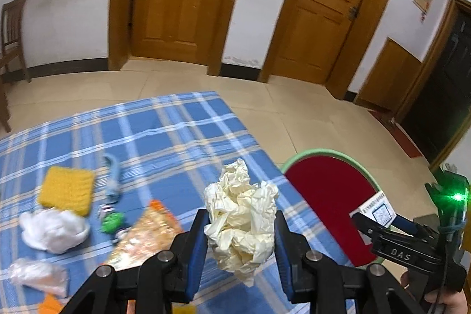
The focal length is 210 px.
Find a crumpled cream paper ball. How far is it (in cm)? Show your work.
Pixel: (242, 220)
Edge pixels: (210, 219), (273, 225)
Size in pixels = sqrt((273 - 210)**2 + (225 - 219)**2) = 63 px
Physical size ~ 3.2 cm
Depth = focal length * physical size / size in pixels = 210 * 3.2 / 63 = 10.7 cm
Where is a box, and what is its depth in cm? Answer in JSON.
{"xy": [377, 213], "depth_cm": 23.9}
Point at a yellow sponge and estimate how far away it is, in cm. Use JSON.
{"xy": [67, 190], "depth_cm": 18.6}
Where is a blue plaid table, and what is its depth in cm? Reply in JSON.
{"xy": [162, 140], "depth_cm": 29.9}
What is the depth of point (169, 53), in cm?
171.9
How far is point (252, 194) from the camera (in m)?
0.109
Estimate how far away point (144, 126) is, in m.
0.309
